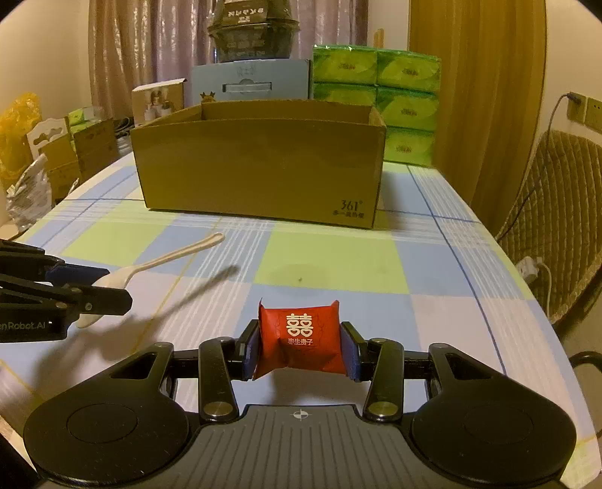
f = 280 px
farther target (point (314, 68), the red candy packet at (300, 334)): point (314, 68)
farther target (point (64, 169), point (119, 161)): point (64, 169)
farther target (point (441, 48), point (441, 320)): point (441, 48)
